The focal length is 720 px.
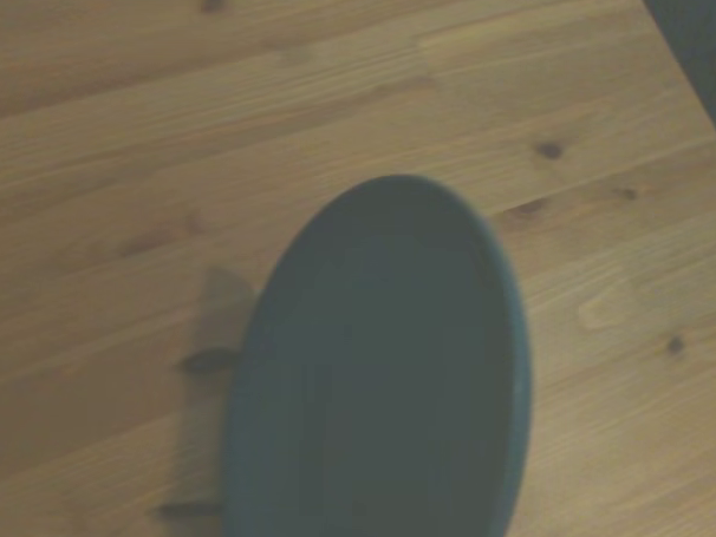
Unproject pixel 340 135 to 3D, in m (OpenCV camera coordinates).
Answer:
(-0.011, -0.084, 0.457)

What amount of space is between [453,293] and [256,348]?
0.125m

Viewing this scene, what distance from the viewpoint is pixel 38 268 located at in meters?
0.395

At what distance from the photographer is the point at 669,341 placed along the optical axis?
444 mm

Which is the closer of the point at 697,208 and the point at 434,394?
the point at 434,394

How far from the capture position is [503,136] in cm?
47.7

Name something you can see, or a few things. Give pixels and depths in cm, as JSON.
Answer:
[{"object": "plate", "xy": [382, 377], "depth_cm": 30.8}]

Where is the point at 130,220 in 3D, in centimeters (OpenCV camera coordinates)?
(-12.9, -2.8, 41.4)

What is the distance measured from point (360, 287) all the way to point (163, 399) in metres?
0.133

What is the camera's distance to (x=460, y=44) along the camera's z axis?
497 mm

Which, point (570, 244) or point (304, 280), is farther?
point (570, 244)

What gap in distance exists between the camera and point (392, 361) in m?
0.305

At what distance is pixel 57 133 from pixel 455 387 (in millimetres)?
287

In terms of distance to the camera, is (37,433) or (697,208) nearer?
(37,433)

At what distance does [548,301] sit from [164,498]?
0.244 m

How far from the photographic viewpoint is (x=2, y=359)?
0.376m

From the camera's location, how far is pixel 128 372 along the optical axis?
15.11 inches

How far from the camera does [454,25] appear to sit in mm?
502
